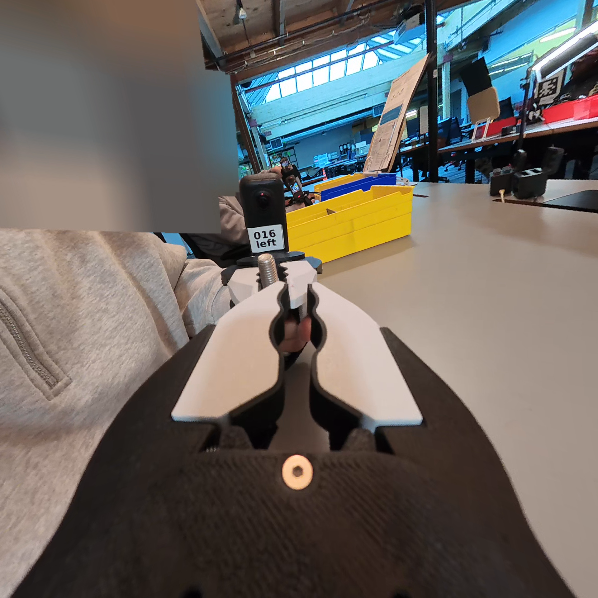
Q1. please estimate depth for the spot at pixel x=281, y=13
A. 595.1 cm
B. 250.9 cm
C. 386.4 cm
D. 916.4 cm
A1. C. 386.4 cm

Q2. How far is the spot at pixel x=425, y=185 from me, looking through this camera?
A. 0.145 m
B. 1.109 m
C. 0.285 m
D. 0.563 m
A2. B. 1.109 m

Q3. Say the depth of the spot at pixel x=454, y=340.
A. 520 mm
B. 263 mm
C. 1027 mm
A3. B. 263 mm

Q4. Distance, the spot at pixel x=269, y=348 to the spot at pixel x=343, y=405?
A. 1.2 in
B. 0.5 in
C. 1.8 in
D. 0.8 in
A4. A. 1.2 in

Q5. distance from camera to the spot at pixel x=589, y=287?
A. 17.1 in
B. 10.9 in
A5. B. 10.9 in

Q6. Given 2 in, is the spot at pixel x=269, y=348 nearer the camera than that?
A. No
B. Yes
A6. A. No

